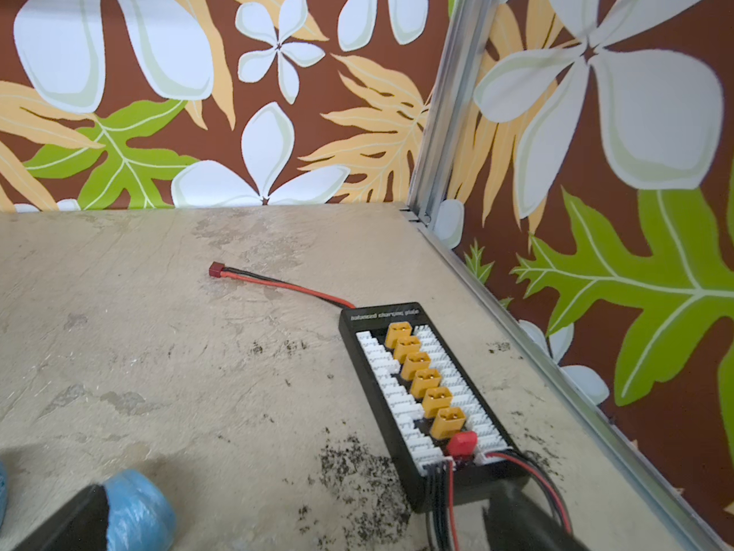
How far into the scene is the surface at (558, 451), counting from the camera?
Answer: 10.2 inches
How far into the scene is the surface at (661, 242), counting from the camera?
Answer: 12.5 inches
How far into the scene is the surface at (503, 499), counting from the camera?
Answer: 3.7 inches
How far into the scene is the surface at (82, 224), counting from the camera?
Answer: 14.1 inches
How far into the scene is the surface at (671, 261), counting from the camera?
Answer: 12.3 inches
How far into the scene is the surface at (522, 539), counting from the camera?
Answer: 3.4 inches
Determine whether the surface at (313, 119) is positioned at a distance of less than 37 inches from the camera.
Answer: yes
